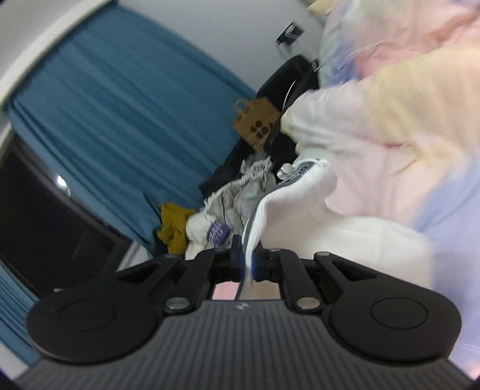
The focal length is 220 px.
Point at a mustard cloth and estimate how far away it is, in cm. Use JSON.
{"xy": [174, 225], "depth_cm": 104.6}
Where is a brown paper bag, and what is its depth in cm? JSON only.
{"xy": [255, 123], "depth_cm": 138.1}
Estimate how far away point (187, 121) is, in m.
1.505
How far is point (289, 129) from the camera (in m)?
0.620
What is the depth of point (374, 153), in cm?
33.6
